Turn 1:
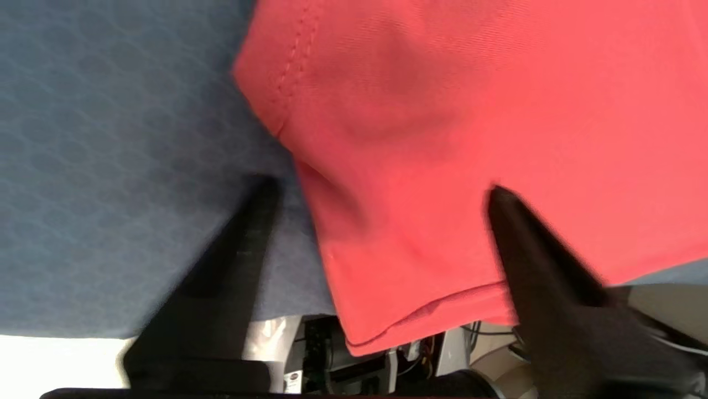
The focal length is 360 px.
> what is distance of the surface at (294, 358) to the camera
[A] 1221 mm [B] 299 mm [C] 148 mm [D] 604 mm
D
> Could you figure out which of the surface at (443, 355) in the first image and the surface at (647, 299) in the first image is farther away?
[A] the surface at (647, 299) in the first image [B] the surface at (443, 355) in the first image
A
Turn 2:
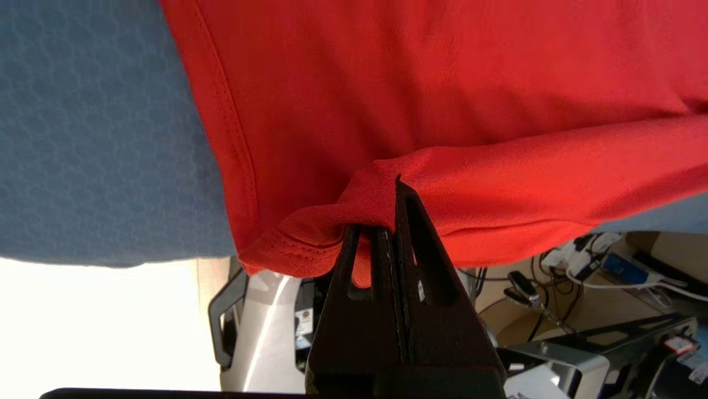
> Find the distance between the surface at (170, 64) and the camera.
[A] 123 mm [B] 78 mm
A
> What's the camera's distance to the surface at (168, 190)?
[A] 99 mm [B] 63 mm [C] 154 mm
C
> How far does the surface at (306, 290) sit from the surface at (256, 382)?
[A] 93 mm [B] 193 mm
B
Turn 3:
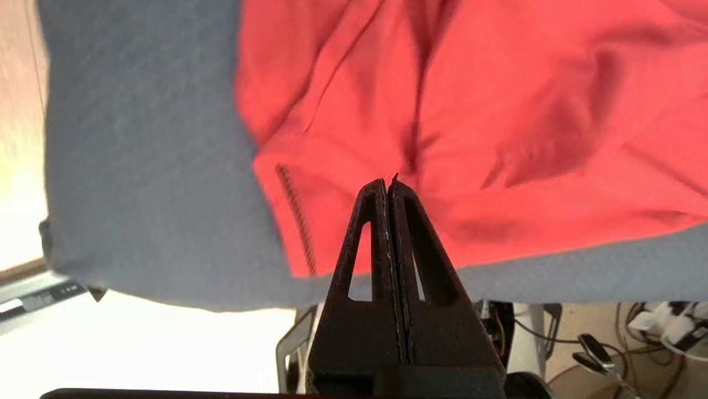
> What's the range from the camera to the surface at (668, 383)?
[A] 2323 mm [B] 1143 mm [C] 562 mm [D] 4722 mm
B
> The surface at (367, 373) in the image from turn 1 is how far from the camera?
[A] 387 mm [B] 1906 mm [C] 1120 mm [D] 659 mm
D
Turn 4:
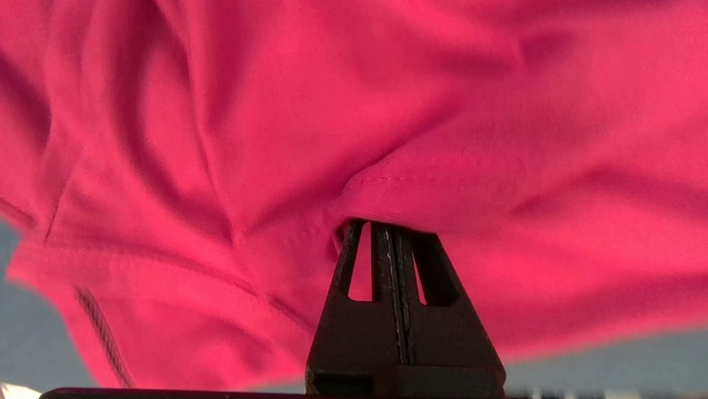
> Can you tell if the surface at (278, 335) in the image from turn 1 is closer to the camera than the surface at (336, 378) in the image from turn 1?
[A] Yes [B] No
A
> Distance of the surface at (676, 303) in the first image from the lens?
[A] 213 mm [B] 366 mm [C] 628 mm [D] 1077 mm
D
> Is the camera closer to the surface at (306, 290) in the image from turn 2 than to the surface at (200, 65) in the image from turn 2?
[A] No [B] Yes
A
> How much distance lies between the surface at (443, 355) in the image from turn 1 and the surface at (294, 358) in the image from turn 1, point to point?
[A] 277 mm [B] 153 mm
A
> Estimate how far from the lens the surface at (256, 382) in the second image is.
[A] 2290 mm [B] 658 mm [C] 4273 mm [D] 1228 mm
B
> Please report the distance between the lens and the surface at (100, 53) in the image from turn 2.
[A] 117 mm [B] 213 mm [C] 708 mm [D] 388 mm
A
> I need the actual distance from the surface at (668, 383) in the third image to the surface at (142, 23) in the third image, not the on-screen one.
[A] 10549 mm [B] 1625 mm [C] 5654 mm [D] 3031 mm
B
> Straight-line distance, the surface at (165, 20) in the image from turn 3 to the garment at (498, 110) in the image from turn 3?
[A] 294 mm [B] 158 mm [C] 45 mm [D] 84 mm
B
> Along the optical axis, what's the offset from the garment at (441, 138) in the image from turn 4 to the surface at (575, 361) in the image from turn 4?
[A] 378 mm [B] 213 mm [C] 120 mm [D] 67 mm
D
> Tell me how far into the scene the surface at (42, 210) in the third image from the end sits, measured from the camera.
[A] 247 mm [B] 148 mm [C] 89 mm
B
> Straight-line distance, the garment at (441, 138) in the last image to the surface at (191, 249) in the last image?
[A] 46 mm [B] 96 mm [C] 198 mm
B
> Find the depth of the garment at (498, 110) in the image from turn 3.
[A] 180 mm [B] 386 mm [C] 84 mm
A
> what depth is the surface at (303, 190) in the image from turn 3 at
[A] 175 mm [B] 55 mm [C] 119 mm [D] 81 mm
A
